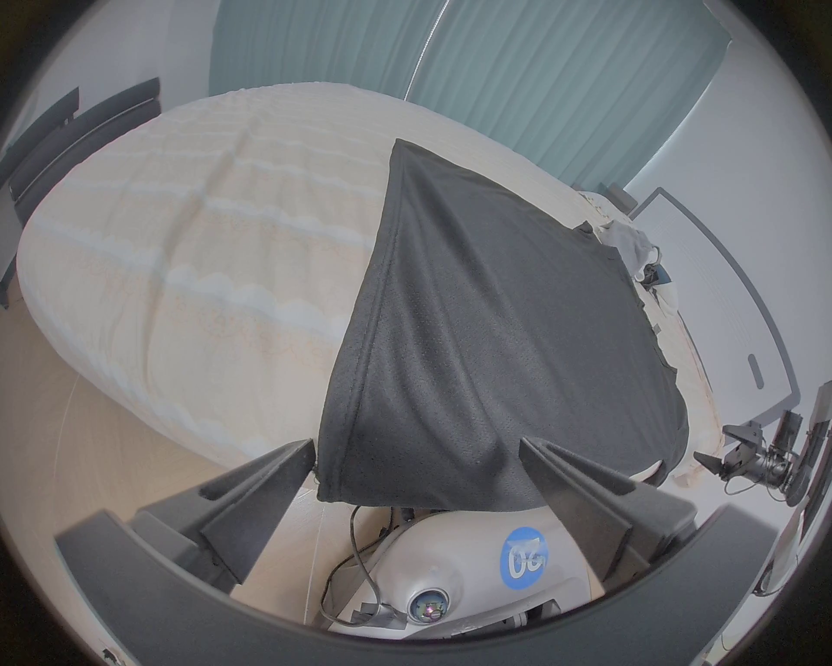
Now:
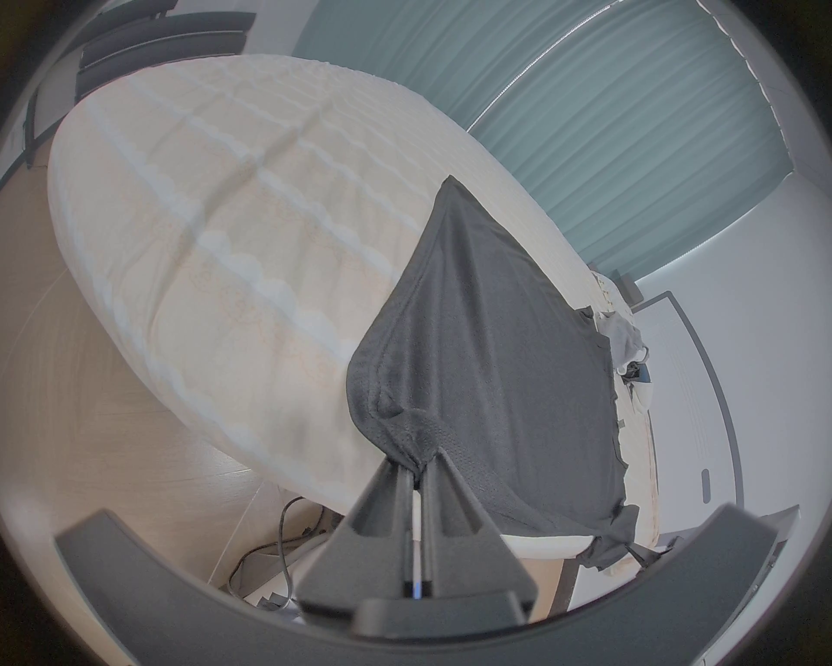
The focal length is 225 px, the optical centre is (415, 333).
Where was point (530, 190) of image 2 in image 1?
[488, 133]
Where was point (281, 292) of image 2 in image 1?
[256, 294]
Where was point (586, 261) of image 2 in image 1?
[569, 184]
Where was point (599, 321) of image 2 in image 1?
[600, 234]
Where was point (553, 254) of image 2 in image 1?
[531, 183]
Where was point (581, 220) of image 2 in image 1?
[548, 145]
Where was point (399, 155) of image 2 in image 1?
[339, 139]
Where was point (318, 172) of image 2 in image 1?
[262, 180]
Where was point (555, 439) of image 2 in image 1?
[595, 359]
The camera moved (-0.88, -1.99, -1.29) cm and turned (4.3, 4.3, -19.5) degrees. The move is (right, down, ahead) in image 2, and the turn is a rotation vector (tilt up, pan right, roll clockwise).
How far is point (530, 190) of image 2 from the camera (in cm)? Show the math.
Same point in image 1: (488, 133)
Lens distortion: too large to triangulate
Depth ≈ 130.1 cm
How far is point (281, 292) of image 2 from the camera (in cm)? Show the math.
Same point in image 1: (256, 294)
Lens distortion: too large to triangulate
Depth ≈ 11.9 cm
